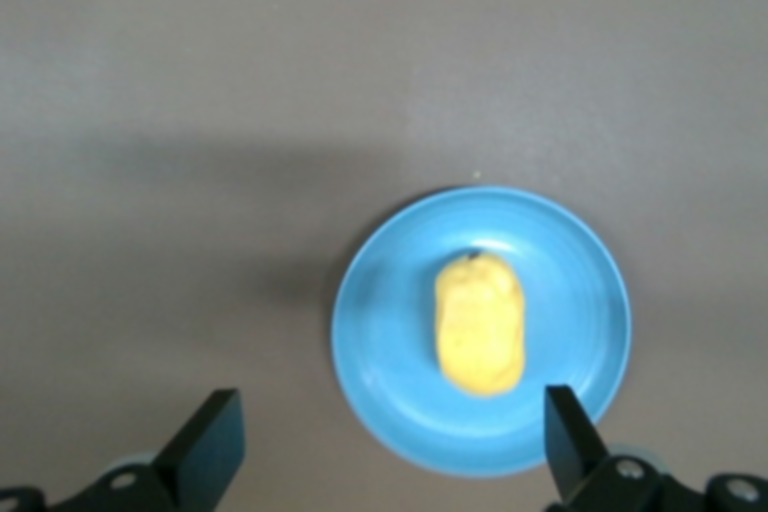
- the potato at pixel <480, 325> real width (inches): 2
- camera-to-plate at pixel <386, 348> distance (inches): 14
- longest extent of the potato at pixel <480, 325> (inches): 3
